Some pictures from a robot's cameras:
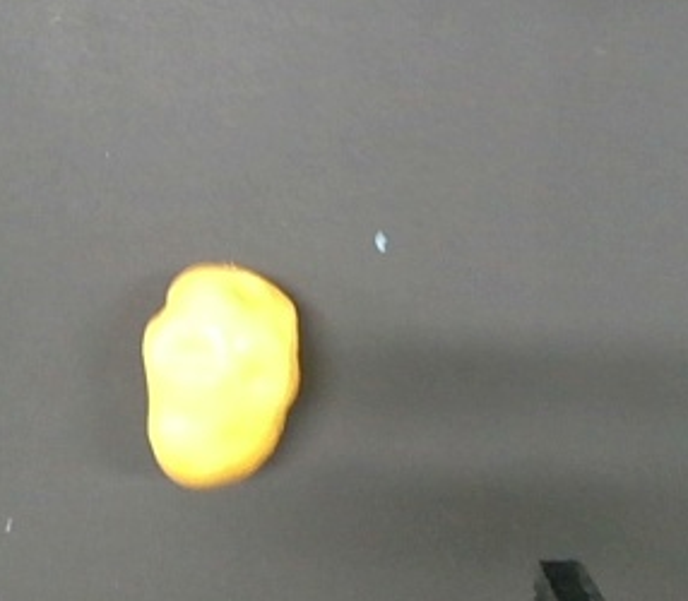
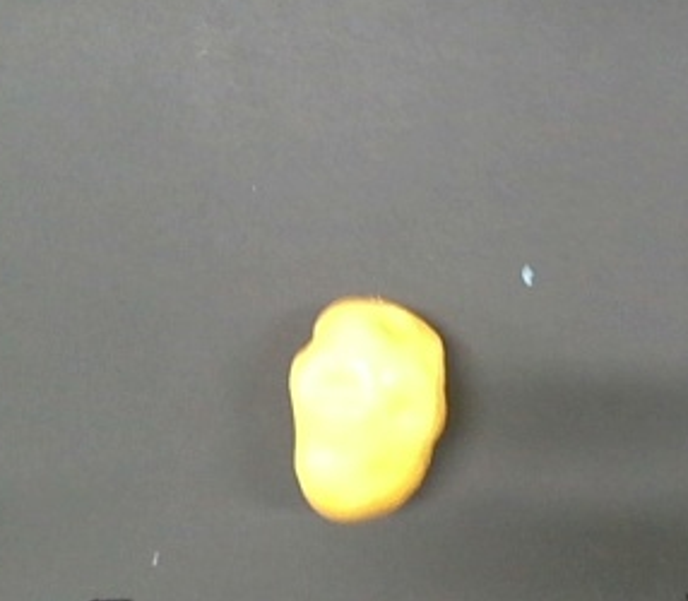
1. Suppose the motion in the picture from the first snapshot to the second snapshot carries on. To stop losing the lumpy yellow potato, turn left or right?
right
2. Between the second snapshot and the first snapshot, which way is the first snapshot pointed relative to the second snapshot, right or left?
right
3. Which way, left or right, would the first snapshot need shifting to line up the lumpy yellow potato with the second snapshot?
right
